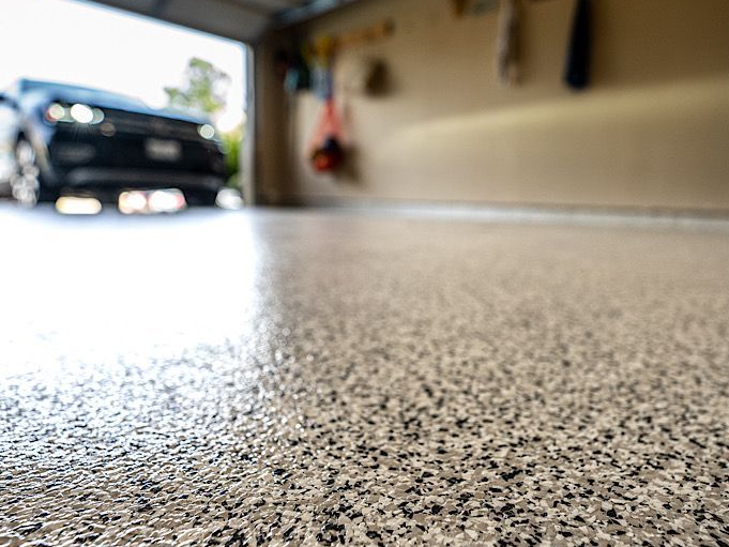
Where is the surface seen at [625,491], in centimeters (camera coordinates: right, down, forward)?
(15, 13, 28)

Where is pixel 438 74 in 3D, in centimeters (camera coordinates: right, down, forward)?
(73, -194, 478)

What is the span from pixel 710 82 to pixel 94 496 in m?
4.11

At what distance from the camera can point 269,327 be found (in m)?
0.71

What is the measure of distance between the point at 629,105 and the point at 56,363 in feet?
13.2

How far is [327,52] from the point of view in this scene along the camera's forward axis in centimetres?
582

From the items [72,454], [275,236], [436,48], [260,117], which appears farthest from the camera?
[260,117]

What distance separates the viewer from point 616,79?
3.62 meters

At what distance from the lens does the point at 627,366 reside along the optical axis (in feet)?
1.68

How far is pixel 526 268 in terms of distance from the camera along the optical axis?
4.30ft

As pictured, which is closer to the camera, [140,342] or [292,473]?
[292,473]

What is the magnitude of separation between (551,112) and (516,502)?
14.0 feet

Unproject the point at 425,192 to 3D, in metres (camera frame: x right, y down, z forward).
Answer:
(0.64, -0.84, 5.05)

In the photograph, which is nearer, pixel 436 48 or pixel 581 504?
pixel 581 504

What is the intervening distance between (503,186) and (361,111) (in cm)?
199

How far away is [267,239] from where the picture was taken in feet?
6.79

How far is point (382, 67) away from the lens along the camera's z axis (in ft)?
17.3

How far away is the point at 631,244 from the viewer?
2043 mm

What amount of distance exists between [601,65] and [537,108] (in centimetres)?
58

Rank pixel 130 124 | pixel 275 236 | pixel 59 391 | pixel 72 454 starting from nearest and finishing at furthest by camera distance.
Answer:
pixel 72 454 → pixel 59 391 → pixel 275 236 → pixel 130 124

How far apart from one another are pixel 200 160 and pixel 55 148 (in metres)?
0.99

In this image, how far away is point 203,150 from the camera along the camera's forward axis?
13.7ft
